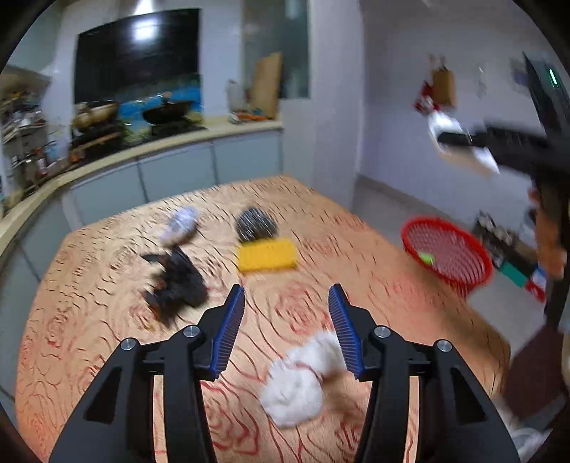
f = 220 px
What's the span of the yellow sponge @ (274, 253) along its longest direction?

I'd put the yellow sponge @ (274, 253) at 78 mm.

